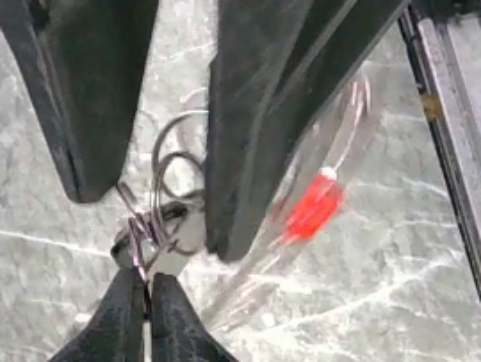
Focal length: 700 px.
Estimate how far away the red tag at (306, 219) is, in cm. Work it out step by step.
Physical size ~ 5.1 cm
Endpoints: (291, 241), (336, 181)
Size in the image = sqrt((336 - 291)**2 + (241 - 181)**2) = 75 px
Depth = focal length * physical size / size in the image = 700 * 5.1 / 75 = 47.6 cm
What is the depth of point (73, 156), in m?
0.140
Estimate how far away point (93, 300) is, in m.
0.481
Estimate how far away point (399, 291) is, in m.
0.452
